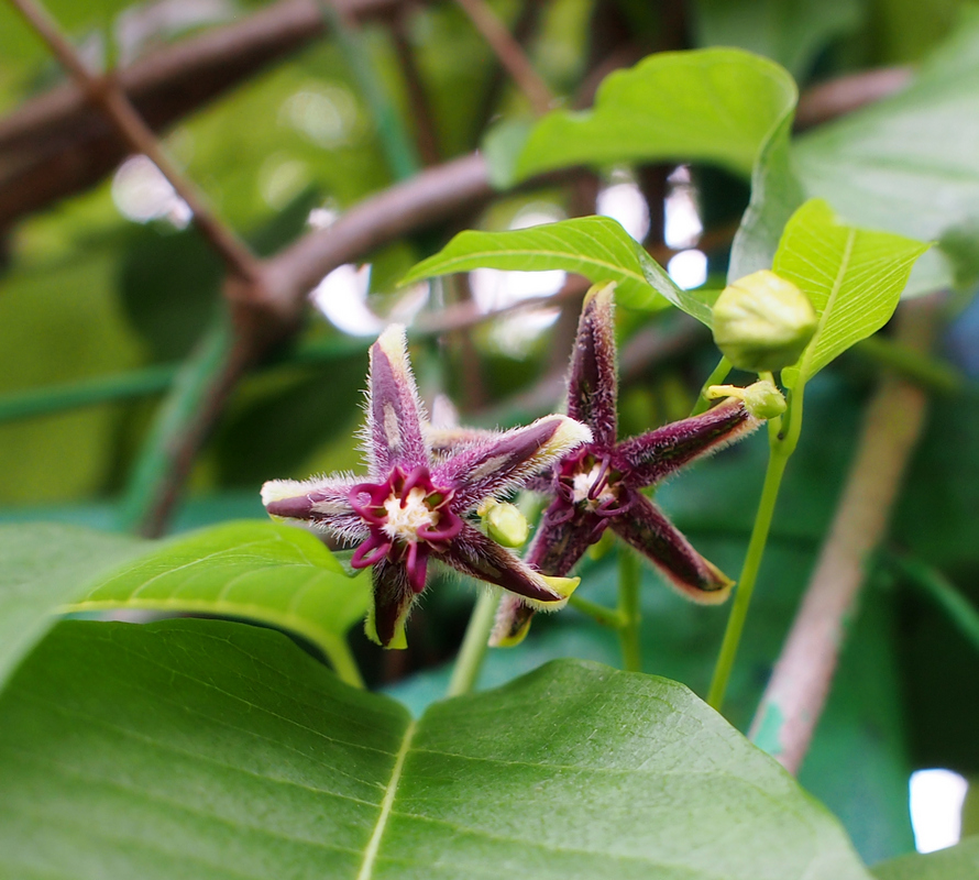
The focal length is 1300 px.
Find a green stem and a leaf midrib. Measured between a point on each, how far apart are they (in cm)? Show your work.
Green stem: at (758, 539), depth ≈ 10.4 cm
Leaf midrib: at (828, 306), depth ≈ 9.7 cm
Difference across the image ≈ 1.8 cm
Depth difference = 10.4 − 9.7 = 0.7 cm
Distance = √(difference across the image² + depth difference²) = √(1.8² + 0.7²) = 1.9 cm
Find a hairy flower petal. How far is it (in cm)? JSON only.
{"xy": [595, 366], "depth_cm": 10.2}
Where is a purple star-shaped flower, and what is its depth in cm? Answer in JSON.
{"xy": [620, 476], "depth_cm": 10.2}
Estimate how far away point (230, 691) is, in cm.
9.9
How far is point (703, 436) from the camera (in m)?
0.100
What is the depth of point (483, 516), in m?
0.095
